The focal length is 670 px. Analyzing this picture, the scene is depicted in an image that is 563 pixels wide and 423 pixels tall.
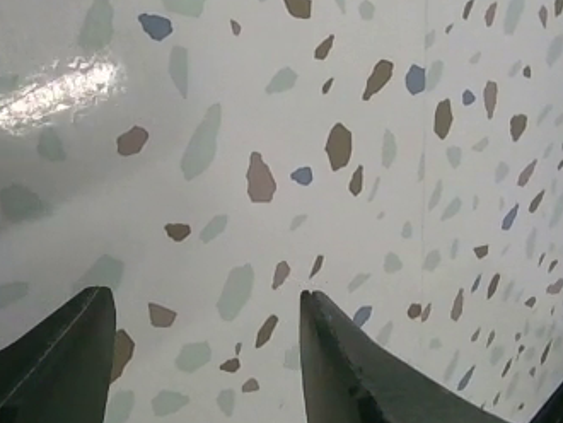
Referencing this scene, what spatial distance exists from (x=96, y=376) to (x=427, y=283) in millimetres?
237

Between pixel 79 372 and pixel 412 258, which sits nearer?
pixel 79 372

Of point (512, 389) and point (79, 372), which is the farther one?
point (512, 389)

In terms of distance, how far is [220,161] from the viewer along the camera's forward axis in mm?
207

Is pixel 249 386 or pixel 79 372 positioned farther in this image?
pixel 249 386

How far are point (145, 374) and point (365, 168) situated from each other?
116 mm

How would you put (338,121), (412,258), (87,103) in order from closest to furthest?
(87,103) → (338,121) → (412,258)

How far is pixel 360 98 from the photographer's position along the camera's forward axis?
249 millimetres

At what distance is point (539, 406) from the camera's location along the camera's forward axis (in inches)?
21.33

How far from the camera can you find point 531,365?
496mm

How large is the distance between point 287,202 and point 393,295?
10.1 centimetres

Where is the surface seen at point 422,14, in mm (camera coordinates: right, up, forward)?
(55, 77, 261)

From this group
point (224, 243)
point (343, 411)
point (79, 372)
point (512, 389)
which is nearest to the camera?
point (343, 411)

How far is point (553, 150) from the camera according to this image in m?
0.401

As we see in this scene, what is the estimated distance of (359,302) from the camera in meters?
0.295

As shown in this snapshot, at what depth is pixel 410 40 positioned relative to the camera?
0.856 ft

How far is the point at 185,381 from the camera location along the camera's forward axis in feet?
0.748

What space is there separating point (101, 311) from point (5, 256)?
0.050 meters

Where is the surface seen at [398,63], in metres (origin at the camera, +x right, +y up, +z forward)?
(0.045, 0.058, 0.260)

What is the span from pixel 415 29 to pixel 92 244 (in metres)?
0.153

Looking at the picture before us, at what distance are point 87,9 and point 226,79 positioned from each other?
0.051 metres

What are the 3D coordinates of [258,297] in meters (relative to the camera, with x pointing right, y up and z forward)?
(-0.009, -0.031, 0.243)

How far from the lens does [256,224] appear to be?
0.229 m
